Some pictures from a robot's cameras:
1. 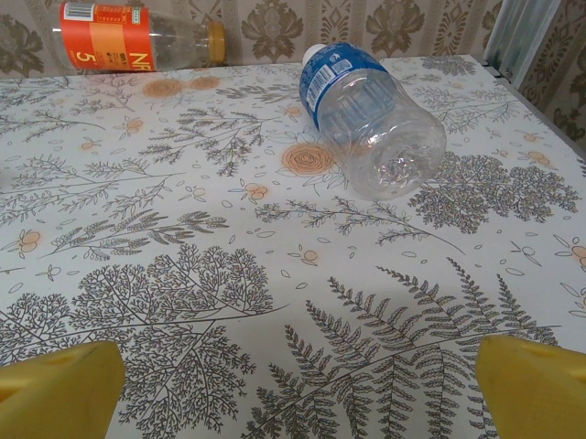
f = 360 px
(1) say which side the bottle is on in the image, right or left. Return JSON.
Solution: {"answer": "right"}
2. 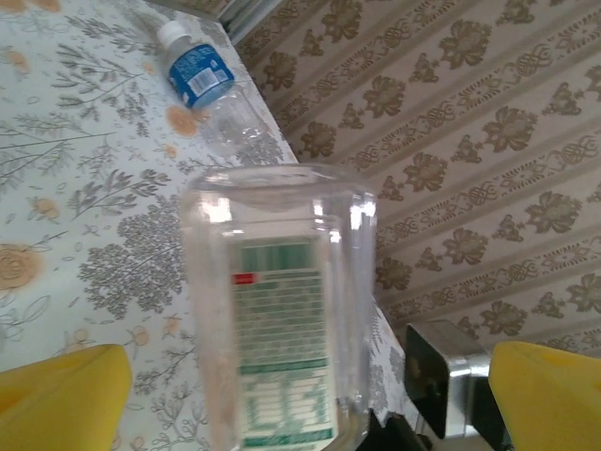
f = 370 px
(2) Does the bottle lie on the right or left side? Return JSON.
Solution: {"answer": "left"}
